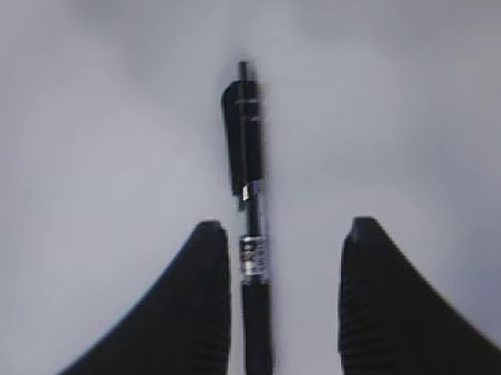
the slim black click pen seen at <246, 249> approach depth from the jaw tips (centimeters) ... 12
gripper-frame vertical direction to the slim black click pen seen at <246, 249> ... down
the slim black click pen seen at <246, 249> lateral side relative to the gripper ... left
